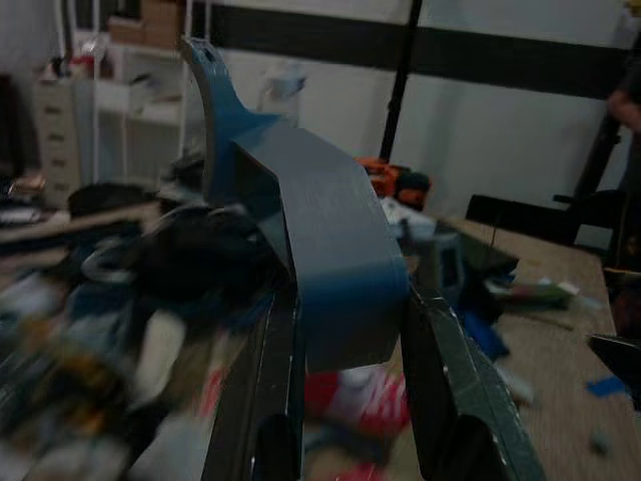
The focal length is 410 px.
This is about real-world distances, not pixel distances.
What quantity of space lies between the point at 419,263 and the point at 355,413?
206mm

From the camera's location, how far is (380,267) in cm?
9.3

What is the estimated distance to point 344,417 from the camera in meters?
0.27

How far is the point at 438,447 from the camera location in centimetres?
7.1

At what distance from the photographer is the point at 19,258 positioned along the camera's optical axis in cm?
45.1

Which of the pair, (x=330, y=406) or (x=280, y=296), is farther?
(x=330, y=406)

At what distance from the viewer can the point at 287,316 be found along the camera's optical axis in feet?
0.28

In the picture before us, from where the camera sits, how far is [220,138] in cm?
14.4

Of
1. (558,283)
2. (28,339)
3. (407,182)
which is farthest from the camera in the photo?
(407,182)

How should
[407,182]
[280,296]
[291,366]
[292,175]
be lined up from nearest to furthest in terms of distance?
[291,366] → [280,296] → [292,175] → [407,182]

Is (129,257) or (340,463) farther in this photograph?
(129,257)

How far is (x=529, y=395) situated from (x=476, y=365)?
0.35m

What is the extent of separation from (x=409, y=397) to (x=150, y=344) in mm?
283

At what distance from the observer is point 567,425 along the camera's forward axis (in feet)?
1.10

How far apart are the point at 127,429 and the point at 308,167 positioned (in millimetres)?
221

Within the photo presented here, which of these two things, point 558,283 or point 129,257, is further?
point 558,283

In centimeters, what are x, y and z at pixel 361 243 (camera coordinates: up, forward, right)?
(-0.1, 9.7, 0.9)

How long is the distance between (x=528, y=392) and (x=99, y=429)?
344mm

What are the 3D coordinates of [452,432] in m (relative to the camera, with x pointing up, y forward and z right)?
(-0.031, 0.066, 0.021)

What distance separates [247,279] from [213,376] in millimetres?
104

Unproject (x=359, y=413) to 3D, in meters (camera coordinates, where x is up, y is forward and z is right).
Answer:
(-0.115, 0.271, 0.023)

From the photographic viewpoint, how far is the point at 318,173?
0.12 m

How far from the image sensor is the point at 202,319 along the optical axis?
15.21 inches
